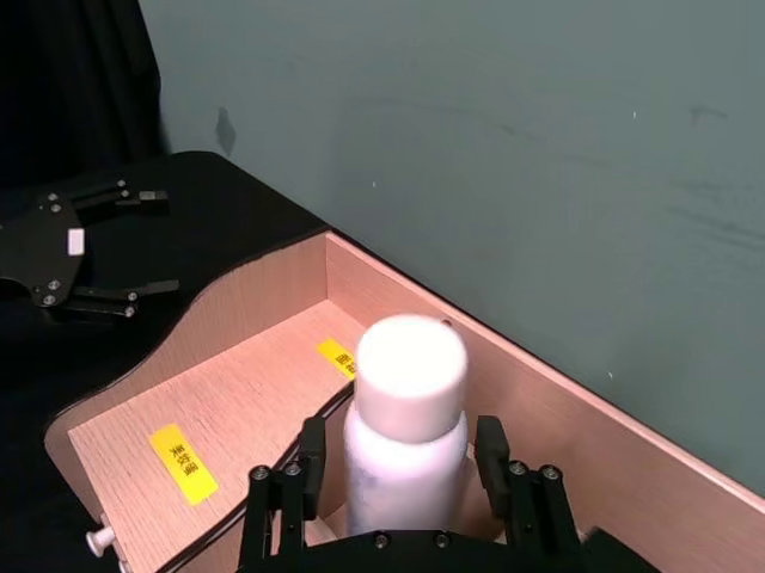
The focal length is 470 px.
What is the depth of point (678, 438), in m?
0.360
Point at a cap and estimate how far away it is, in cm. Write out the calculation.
Position in the image: (410, 355)
Edges: (408, 442), (413, 315)
Size in pixels = sqrt((413 - 408)**2 + (442 - 315)**2) = 127 px
Real size ~ 4.0 cm
Depth = focal length * real size / size in pixels = 470 * 4.0 / 127 = 14.8 cm
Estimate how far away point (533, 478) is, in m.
0.138
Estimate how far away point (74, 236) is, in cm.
29.0
